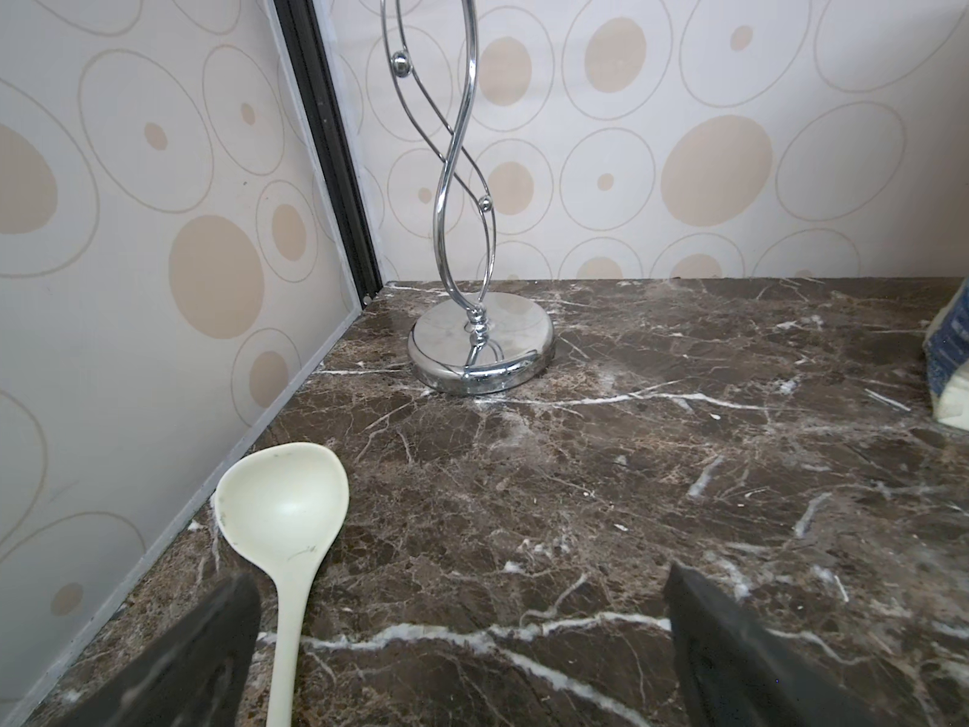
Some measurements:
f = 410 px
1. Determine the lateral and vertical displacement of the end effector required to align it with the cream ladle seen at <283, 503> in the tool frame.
left: 10.9 centimeters / down: 9.6 centimeters
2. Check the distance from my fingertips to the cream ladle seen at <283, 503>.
19.0 centimeters
